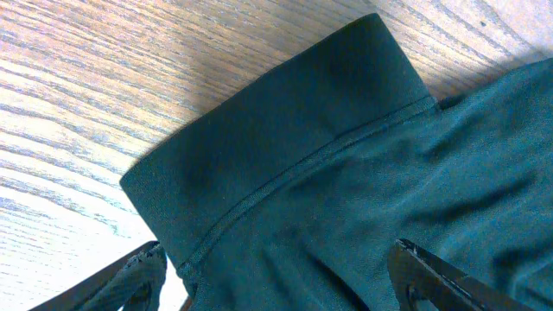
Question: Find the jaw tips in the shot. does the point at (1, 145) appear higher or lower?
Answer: In the shot, the point at (1, 145) appears higher than the jaw tips.

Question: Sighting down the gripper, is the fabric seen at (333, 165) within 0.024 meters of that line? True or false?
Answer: false

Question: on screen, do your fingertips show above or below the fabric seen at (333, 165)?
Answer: In the frame, the fingertips are below the fabric seen at (333, 165).

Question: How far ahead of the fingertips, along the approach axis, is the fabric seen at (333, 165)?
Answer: About 0.092 meters along the axis.

